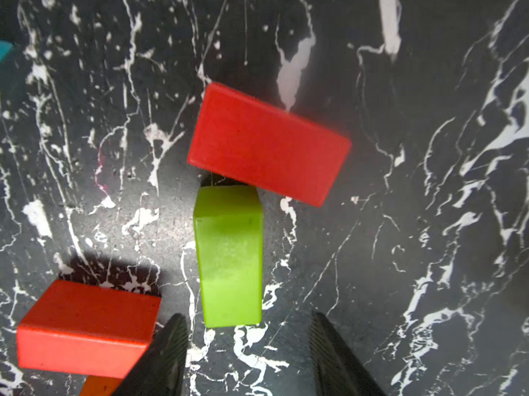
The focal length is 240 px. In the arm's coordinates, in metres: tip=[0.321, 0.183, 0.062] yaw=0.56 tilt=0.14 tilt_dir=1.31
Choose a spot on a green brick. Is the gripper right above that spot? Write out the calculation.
Green brick: at (230, 258)
Spot straight below the gripper: (249, 287)
Error right in the image ≈ -0.008 m
Error up in the image ≈ 0.016 m
Image right, in the arm's axes = (cos(yaw), sin(yaw)) = (cos(0.56), sin(0.56)) = (0.847, 0.531)
Image up, in the arm's axes = (-sin(yaw), cos(yaw)) = (-0.531, 0.847)
Move = error right * image right + error up * image up = -0.008 * (0.847, 0.531) + 0.016 * (-0.531, 0.847) = (-0.015, 0.009) m
Goal = tip + move = (0.321, 0.183) + (-0.015, 0.009) = (0.306, 0.192) m
Length of the move = sqrt((-0.015)^2 + 0.009^2) = 0.017 m
Lined up (within 0.02 m)? 0.017 < 0.02, so yes
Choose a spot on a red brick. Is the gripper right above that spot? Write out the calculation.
Red brick: at (267, 145)
Spot straight below the gripper: (249, 287)
Error right in the image ≈ 0.006 m
Error up in the image ≈ 0.062 m
Image right, in the arm's axes = (cos(yaw), sin(yaw)) = (cos(0.56), sin(0.56)) = (0.847, 0.531)
Image up, in the arm's axes = (-sin(yaw), cos(yaw)) = (-0.531, 0.847)
Move = error right * image right + error up * image up = 0.006 * (0.847, 0.531) + 0.062 * (-0.531, 0.847) = (-0.028, 0.056) m
Goal = tip + move = (0.321, 0.183) + (-0.028, 0.056) = (0.293, 0.239) m
Length of the move = sqrt((-0.028)^2 + 0.056^2) = 0.063 m
Lined up (within 0.02 m)? 0.063 >= 0.02, so no
